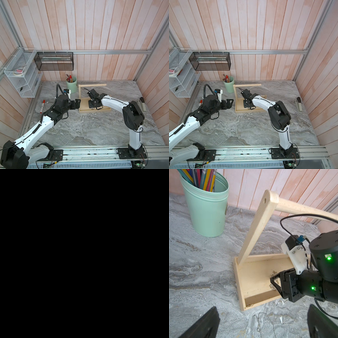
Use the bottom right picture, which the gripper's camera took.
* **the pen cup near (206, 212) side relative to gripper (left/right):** Left
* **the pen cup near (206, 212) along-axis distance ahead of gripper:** 218 millimetres
